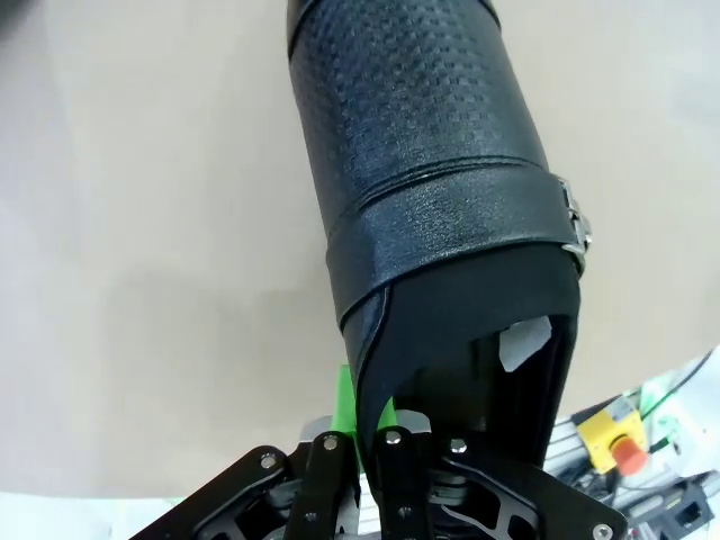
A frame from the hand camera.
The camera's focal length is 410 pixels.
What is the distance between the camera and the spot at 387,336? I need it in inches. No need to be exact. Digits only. 4
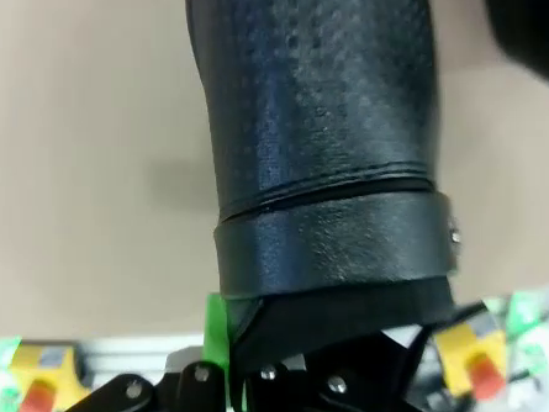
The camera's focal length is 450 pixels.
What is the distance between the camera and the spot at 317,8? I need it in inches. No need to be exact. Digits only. 4
